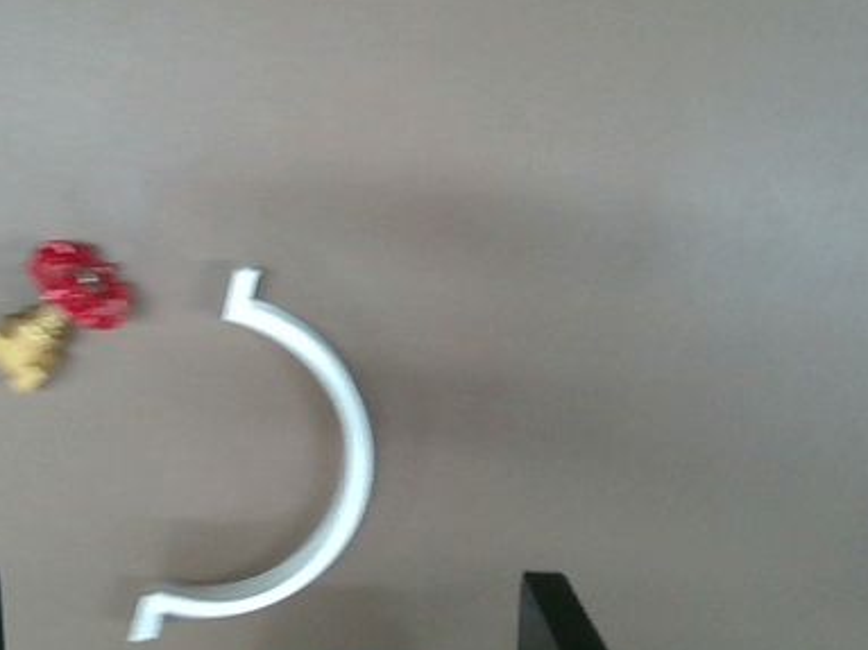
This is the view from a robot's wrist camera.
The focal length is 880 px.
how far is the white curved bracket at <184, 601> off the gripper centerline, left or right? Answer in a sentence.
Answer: The lateral offset of the white curved bracket at <184, 601> from the gripper fingertips is 0.057 m to the left.
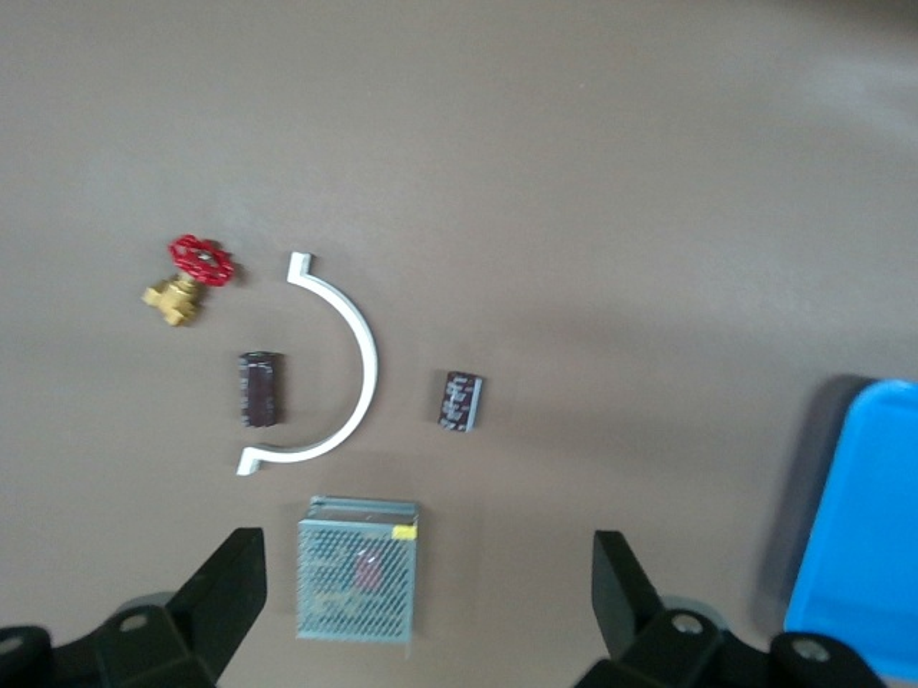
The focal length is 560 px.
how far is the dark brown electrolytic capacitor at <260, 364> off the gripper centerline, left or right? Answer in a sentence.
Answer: The lateral offset of the dark brown electrolytic capacitor at <260, 364> from the gripper fingertips is 0.161 m to the left.
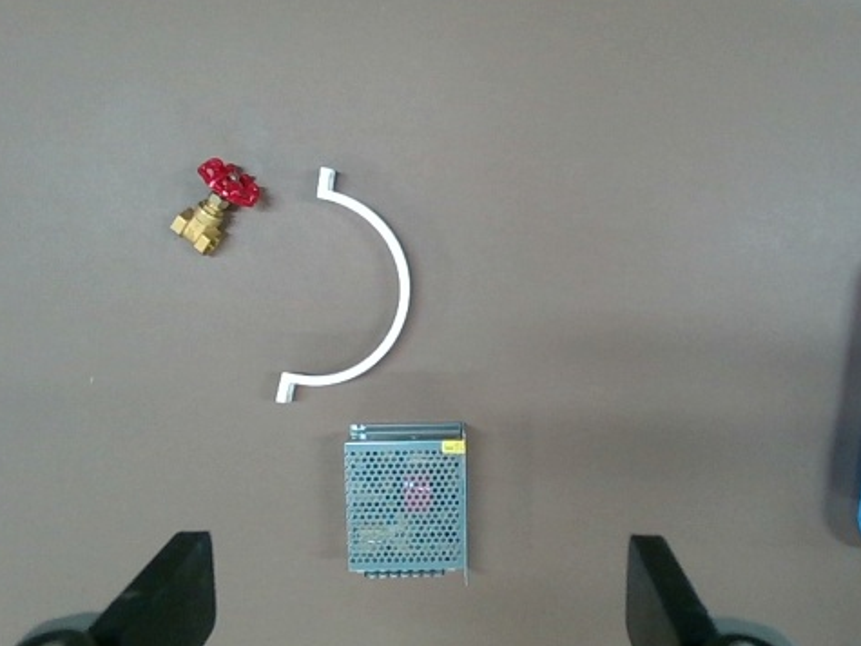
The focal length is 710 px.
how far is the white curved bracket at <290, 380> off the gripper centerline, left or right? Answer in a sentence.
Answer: The lateral offset of the white curved bracket at <290, 380> from the gripper fingertips is 0.133 m to the left.
